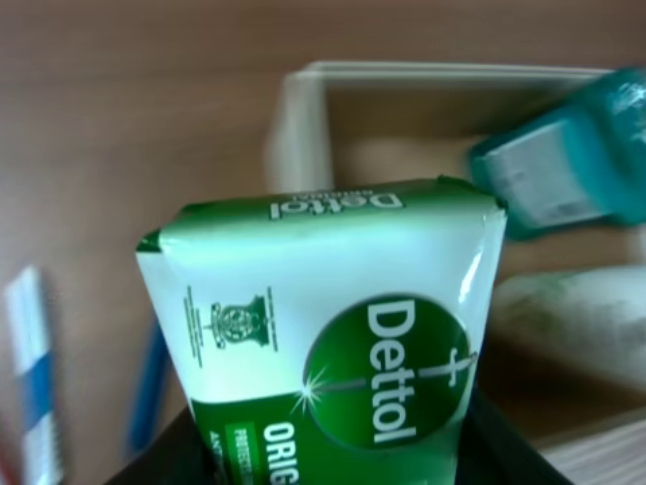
<question>I'd like to know how much farther pixel (261, 100) is than pixel (582, 194) from where the camera is. Use meters. Number only.</question>
<answer>0.059</answer>
<question>distance camera pixel (596, 68)
Use meters. Number only.</question>
<answer>0.349</answer>
<question>is pixel (568, 462) nearer to camera compared to pixel (408, 231)</question>
<answer>No</answer>
<question>Compare the depth of pixel (207, 171) and pixel (294, 288). Which is farther?</question>
<answer>pixel (207, 171)</answer>
<question>need distance pixel (596, 68) to pixel (207, 171)
Use meters. Number only.</question>
<answer>0.324</answer>
